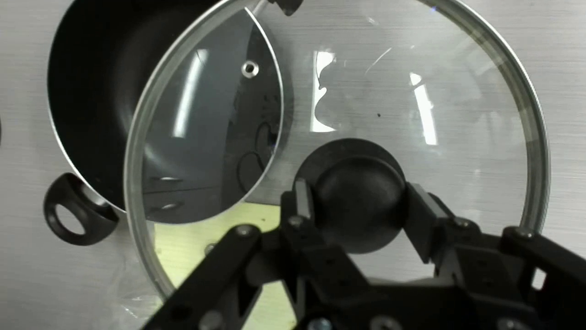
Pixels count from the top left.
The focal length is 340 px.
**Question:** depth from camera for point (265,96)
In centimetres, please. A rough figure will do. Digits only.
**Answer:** 21

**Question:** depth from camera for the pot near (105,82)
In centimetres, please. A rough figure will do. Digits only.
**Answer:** 40

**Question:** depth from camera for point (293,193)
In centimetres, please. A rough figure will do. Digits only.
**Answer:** 16

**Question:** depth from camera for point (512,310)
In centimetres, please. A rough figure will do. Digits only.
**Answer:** 8

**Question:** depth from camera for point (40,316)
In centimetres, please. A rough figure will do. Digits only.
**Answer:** 56

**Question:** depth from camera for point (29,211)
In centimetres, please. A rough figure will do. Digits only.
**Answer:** 52

